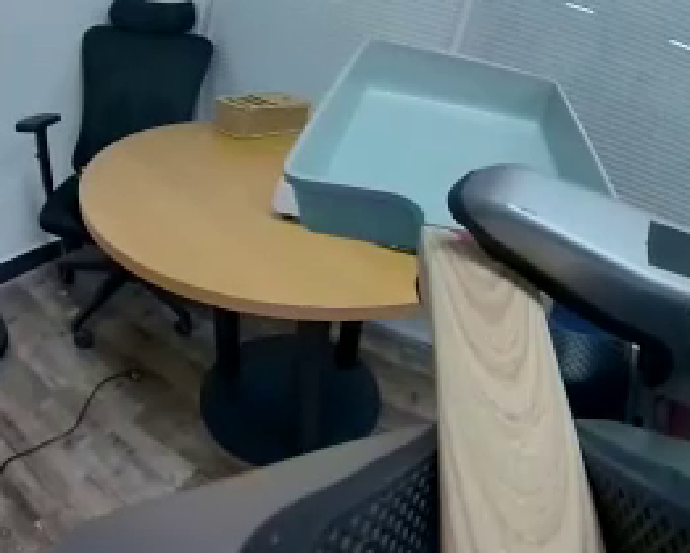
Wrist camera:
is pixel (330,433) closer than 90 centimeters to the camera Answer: No.
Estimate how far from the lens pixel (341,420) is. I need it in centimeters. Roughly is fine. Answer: It's about 123 centimeters away.
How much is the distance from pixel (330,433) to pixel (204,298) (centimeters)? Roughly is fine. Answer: approx 77 centimeters
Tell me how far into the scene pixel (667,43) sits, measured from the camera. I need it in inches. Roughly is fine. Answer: Approximately 31 inches.
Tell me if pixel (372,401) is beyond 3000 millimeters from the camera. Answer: No.
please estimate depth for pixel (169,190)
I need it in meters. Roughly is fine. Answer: About 0.78 meters from the camera.
